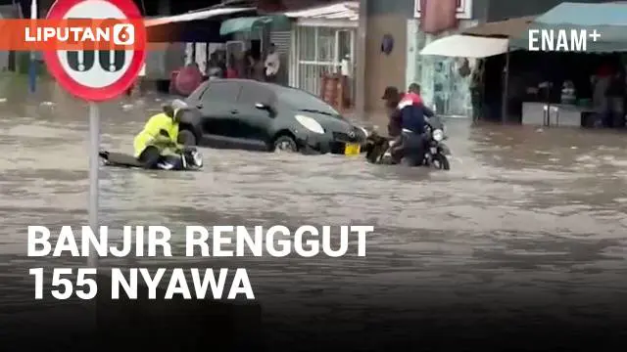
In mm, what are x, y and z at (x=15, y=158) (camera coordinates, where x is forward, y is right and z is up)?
(20656, -4308, 248)

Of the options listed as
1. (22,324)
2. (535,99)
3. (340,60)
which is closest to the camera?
(22,324)

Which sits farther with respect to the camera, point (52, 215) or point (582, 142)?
point (582, 142)

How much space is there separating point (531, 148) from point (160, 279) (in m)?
15.8

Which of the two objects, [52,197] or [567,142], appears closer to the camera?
[52,197]

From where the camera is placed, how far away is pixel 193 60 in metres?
51.8

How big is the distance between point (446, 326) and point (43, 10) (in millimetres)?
44165

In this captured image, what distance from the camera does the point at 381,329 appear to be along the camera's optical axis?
8.34m

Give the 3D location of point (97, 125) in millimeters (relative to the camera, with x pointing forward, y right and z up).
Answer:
(7078, -1069, 250)

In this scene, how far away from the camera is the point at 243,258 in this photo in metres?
11.2

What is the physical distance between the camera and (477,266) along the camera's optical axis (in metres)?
11.1

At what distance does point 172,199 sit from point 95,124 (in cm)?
853

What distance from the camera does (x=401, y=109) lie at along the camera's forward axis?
20141mm

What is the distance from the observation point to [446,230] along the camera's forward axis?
44.2ft

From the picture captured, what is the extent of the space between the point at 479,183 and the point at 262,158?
437 centimetres

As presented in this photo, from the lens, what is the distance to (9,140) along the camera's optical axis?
80.3ft

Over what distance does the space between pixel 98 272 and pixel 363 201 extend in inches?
290

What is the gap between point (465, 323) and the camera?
8.52 m

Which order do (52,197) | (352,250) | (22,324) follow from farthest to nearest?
(52,197) → (352,250) → (22,324)

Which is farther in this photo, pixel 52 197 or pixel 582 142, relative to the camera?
pixel 582 142

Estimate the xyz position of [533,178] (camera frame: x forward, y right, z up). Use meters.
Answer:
(19.19, 2.95, -0.03)

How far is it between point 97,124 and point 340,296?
291 centimetres

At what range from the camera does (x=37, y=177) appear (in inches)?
712
